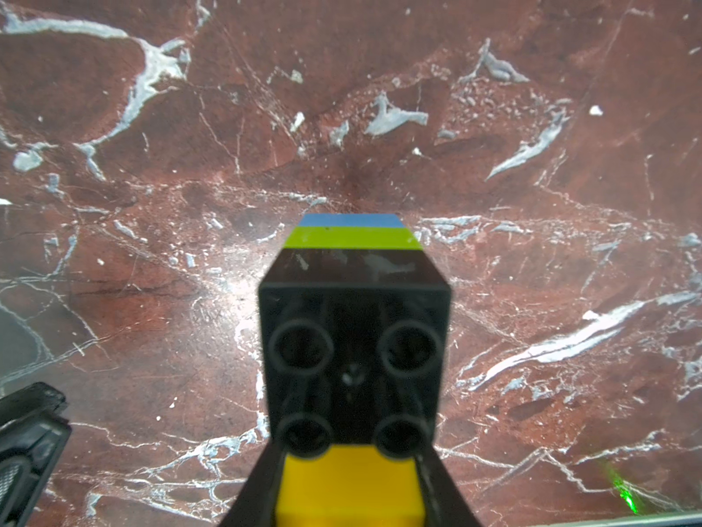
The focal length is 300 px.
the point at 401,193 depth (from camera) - 5.3 in
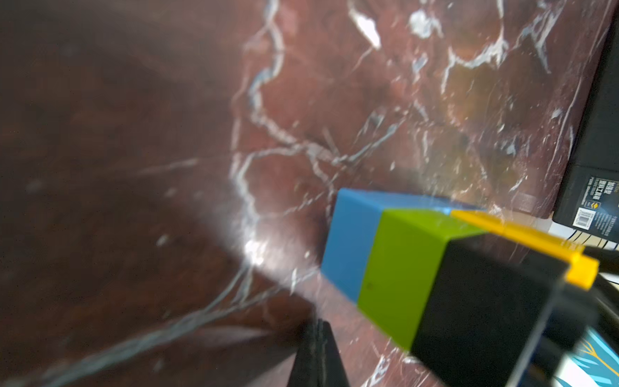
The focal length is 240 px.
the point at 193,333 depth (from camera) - 2.6 in
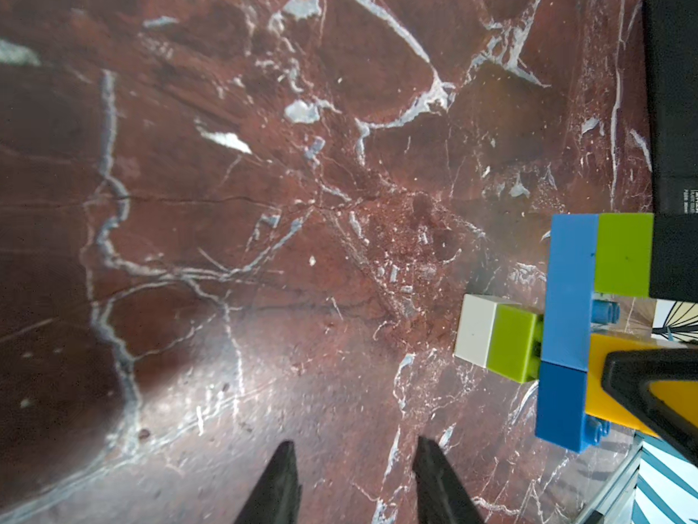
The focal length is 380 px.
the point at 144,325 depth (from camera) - 4.1 in
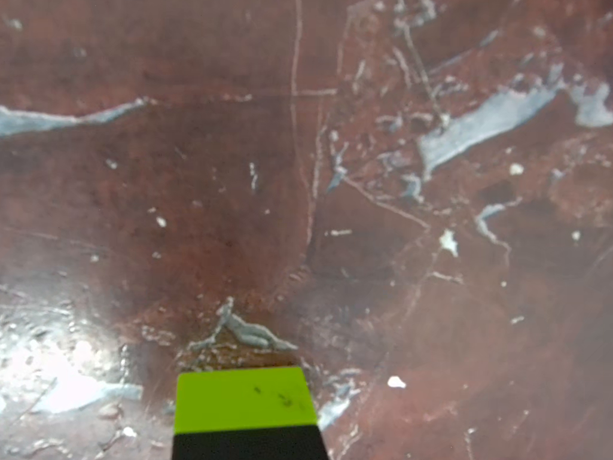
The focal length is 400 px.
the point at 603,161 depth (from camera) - 4.5 in
